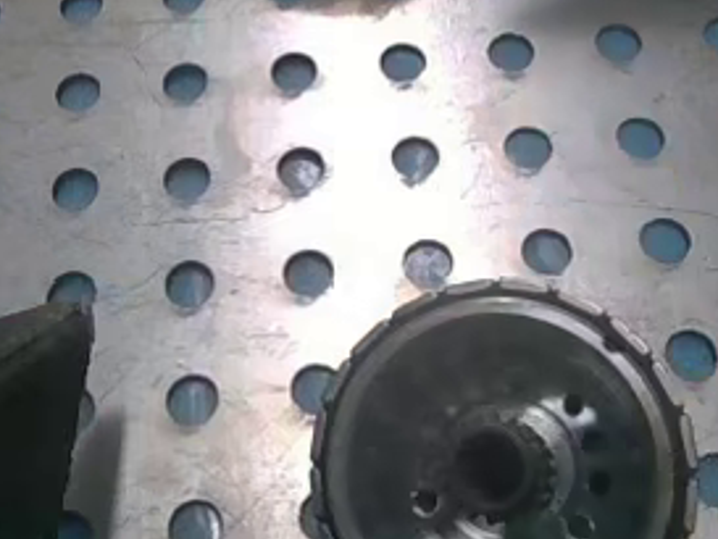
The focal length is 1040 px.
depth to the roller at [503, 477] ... 94 millimetres
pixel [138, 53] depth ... 139 millimetres
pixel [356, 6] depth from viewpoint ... 141 millimetres
